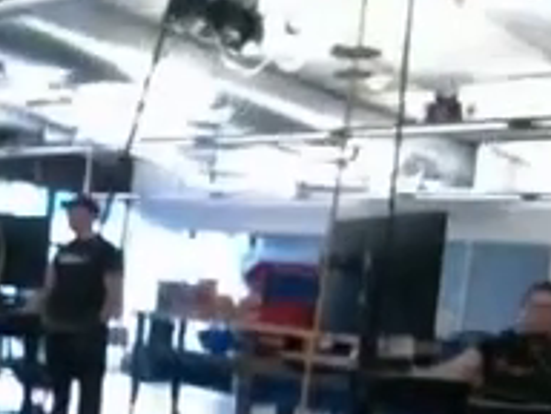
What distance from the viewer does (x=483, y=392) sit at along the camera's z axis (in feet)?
9.517

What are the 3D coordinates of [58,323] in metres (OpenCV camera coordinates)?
(-1.056, 0.564, 4.419)

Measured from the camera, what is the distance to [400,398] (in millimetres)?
2942

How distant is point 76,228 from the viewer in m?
4.687

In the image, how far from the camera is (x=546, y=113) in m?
5.213

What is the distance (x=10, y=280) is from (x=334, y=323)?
1.999 meters

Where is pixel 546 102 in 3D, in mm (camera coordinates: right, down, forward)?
(1349, -521, 5293)

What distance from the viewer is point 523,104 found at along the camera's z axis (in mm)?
5304

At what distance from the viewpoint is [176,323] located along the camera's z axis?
4.910 meters

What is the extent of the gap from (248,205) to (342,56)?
957mm

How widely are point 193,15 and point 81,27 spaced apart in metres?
0.680

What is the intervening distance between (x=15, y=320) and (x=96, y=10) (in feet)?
6.164

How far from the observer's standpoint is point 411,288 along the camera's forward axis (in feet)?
9.906

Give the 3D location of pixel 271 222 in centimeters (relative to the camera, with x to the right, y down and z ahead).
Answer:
(-4.5, 9.1, 512.8)

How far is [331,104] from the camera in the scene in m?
5.298

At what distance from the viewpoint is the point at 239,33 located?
5.158 metres
